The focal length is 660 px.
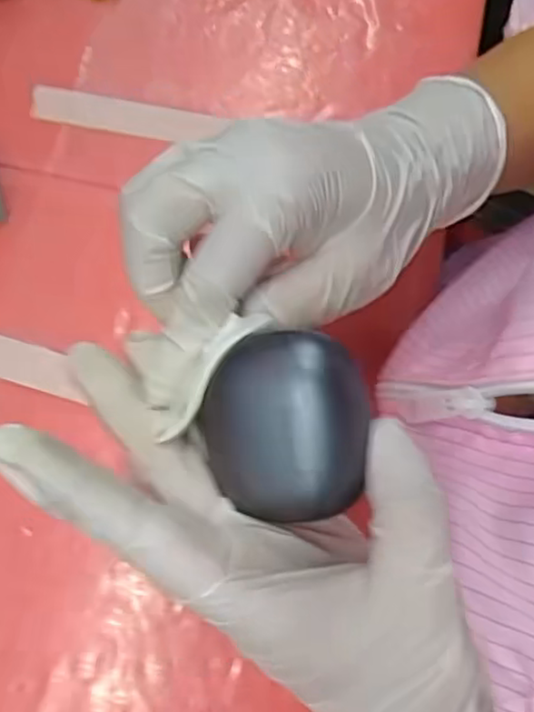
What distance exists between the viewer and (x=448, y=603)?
177 millimetres

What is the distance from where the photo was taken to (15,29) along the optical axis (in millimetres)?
355

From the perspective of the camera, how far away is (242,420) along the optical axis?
0.197 metres

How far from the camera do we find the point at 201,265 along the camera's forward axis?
19.9 cm

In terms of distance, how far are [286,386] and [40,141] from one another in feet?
0.738

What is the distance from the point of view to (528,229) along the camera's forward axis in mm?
322

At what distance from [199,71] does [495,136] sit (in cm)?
17.0

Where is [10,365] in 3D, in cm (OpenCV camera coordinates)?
(-12.0, 0.4, 30.7)

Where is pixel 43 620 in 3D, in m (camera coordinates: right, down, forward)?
(-0.094, 0.111, 0.277)

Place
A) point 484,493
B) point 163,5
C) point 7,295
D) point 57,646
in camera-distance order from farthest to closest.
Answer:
point 163,5 → point 7,295 → point 57,646 → point 484,493

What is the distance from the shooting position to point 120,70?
350mm

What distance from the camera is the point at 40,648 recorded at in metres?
0.274

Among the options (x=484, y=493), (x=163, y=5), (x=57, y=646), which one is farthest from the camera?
(x=163, y=5)

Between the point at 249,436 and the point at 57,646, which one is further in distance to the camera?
the point at 57,646

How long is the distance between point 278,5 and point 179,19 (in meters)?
0.055

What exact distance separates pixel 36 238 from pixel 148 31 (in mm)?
129

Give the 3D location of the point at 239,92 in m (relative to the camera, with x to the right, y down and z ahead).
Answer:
(-0.015, -0.139, 0.349)

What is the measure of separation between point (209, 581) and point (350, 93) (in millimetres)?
272

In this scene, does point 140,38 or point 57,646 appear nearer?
point 57,646

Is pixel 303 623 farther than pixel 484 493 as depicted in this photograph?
No

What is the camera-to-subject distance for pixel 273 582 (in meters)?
0.181

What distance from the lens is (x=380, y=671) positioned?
179 mm

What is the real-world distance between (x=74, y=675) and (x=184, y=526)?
0.135 meters
